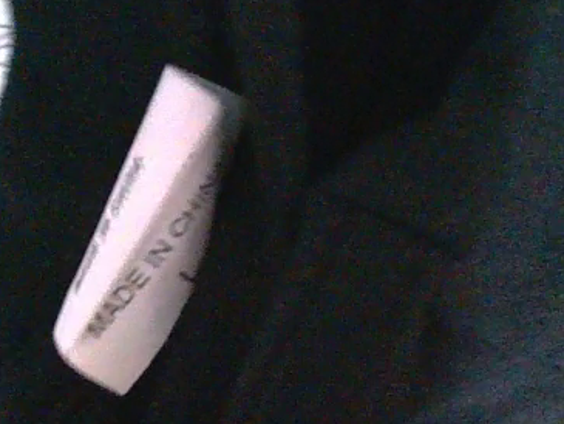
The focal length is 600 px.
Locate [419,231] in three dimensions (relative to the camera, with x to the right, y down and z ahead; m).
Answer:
(0.014, 0.002, 0.065)

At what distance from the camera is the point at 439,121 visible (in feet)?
0.249

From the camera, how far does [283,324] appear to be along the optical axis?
6.5cm

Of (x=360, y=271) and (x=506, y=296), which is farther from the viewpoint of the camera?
(x=506, y=296)

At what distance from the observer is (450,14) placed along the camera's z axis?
0.257 ft

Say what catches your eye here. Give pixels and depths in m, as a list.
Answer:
- white label (147, 231): 0.077 m

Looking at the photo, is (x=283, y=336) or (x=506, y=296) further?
(x=506, y=296)

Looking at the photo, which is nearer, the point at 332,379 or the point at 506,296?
the point at 332,379

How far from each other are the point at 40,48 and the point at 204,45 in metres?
0.021

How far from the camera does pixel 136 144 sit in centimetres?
7.8

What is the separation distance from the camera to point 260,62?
0.252ft

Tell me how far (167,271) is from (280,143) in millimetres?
23

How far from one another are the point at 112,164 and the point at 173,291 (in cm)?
1.9

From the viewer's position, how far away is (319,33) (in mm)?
77

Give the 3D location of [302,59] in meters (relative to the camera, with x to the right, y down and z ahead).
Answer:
(0.002, -0.019, 0.077)

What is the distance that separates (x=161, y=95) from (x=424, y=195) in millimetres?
34

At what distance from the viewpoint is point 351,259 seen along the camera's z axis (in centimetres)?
6.4

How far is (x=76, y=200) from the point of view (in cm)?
8.2
